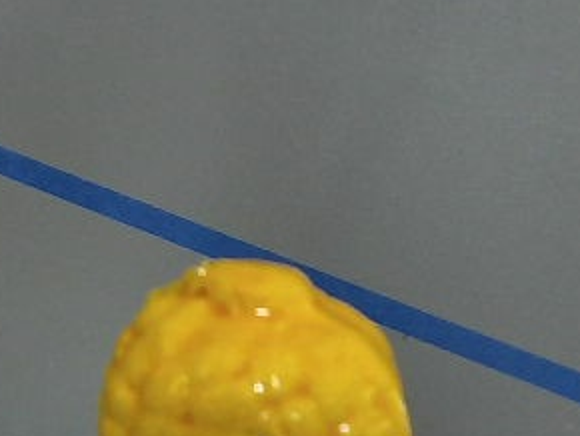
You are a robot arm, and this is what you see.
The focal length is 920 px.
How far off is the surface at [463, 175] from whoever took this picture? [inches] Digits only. 12.9
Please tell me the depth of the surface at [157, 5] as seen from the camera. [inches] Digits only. 12.7
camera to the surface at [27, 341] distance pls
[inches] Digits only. 13.5
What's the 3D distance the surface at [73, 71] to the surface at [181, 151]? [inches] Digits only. 1.9
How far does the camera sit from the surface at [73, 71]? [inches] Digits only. 12.9
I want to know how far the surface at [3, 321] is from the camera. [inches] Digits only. 13.4
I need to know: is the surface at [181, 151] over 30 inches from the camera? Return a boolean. False
